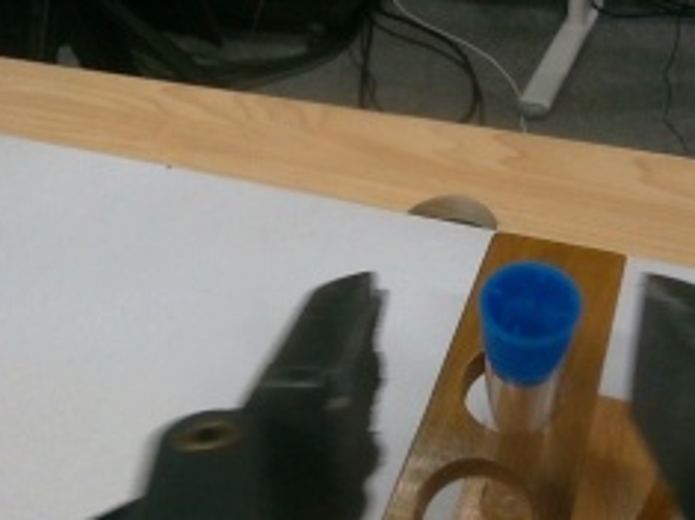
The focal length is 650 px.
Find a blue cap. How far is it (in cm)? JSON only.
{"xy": [527, 299], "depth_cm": 10.6}
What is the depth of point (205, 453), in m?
0.064
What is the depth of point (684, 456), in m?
0.084
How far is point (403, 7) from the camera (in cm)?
176.0
